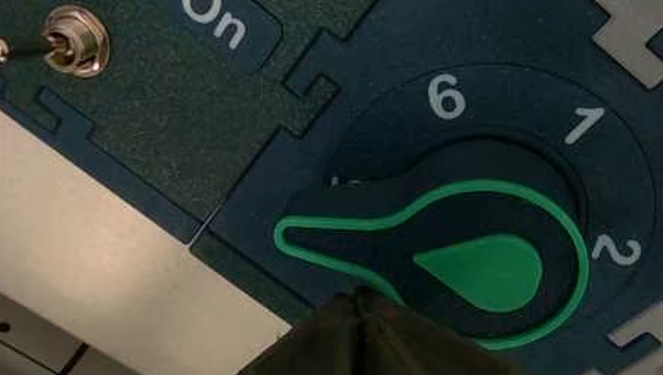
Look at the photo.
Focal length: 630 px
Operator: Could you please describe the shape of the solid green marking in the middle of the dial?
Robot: It is shaped like a teardrop, with one pointed end and one rounded end.
Operator: Quick one: depth of the spot at (55, 294)?
Robot: Roughly 31.8 cm.
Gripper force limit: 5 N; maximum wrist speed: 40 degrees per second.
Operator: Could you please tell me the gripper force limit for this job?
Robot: The gripper force limit is 5 N.
Operator: When you look at this picture and think about how far things are from the camera, which would you say is nearer, the spot at (300, 236) or the spot at (21, 143)?
Robot: The spot at (300, 236).
Operator: Okay, the spot at (56, 213) versus the knob near (465, 260): which one's closer to the camera?
Robot: The knob near (465, 260).
Operator: Work out how far the spot at (132, 58) is from the camera's viewpoint.
Robot: Roughly 14.7 cm.
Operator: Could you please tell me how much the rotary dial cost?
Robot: I can't tell from the photo.
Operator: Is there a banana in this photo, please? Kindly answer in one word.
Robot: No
